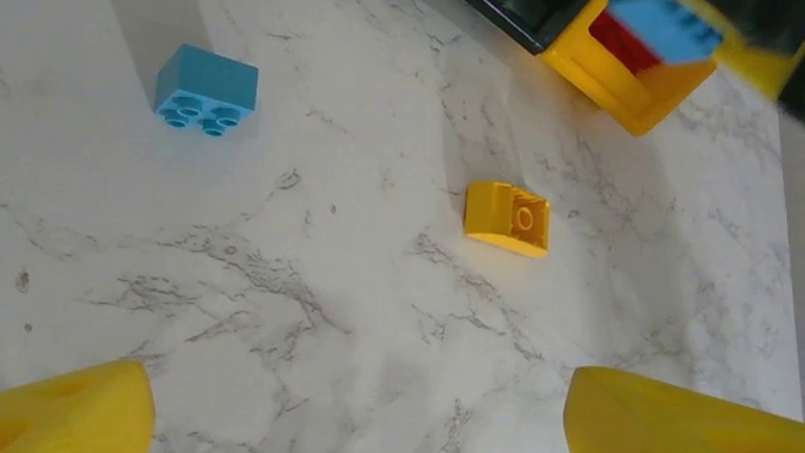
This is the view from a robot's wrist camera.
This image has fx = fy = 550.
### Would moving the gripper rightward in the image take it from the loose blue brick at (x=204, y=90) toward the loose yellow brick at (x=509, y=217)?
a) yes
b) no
a)

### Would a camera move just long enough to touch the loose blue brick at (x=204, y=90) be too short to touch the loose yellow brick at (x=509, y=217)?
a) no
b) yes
b)

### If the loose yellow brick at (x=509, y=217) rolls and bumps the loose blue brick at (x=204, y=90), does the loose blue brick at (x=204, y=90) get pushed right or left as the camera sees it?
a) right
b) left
b)

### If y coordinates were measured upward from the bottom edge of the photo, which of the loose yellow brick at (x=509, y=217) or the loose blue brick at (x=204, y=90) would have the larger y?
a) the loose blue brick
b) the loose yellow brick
a)

